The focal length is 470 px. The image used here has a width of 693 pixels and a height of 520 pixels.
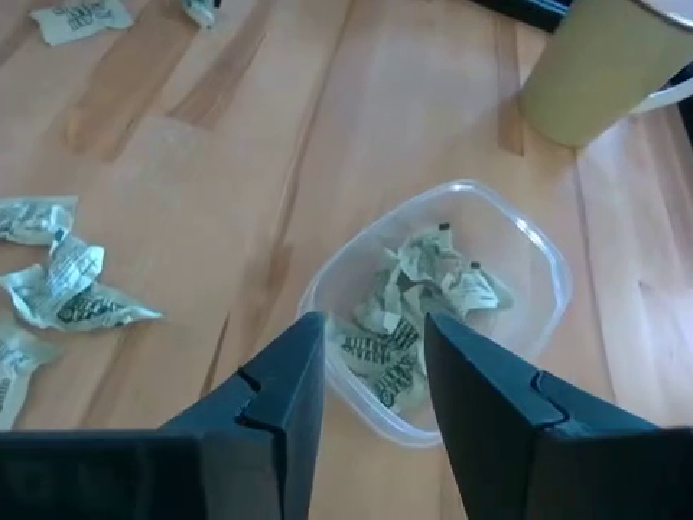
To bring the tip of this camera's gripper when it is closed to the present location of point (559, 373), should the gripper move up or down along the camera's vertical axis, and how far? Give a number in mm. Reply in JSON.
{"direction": "down", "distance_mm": 48}

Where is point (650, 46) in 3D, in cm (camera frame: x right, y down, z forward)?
(20.0, -14.0, 31.0)

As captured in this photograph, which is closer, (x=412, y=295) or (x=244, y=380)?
(x=244, y=380)

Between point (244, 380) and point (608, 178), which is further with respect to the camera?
point (608, 178)

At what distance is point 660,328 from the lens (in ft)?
1.04

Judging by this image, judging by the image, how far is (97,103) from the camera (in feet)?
0.92

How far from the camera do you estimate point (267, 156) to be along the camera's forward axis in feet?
0.97

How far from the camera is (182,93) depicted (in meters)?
0.30

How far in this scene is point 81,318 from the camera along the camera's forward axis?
0.21 metres

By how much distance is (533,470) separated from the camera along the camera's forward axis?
63 mm

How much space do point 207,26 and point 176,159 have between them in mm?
130

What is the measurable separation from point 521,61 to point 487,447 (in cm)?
44.6

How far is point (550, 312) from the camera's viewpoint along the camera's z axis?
9.89 inches

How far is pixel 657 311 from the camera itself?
324 millimetres

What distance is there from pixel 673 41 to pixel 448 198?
0.620ft

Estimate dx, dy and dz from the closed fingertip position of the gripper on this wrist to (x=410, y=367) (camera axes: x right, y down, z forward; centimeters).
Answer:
(2.1, 3.3, 11.6)

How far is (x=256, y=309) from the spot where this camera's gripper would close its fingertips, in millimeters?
144

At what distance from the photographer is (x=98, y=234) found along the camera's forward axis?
23.8 centimetres

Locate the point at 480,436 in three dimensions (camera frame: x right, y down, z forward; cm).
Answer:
(2.2, 2.9, 7.8)

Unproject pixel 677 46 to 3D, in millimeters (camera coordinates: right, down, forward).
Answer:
(216, -139, 306)

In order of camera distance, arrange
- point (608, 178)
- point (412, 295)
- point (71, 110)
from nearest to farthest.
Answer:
point (412, 295) < point (71, 110) < point (608, 178)

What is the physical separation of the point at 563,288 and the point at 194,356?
0.20 metres

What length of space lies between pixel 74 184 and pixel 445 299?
0.21 metres

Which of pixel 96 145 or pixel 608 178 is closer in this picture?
pixel 96 145

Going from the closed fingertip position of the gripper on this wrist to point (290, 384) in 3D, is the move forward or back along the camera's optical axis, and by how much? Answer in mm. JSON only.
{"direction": "back", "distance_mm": 39}

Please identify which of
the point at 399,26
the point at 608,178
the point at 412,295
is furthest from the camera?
the point at 399,26

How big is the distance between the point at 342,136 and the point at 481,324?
155 millimetres
